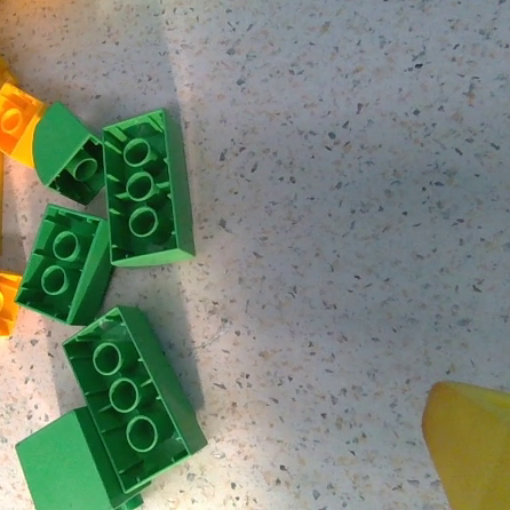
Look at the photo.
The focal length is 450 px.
Query: Want the small green brick located at (66, 150) closer to the image centre? Push it from which side, right or left?
Result: left
Query: If a wipe transition reveals the image starting from the right edge, is the gripper revealed before or after the small green brick located at (66, 150)?
Result: before
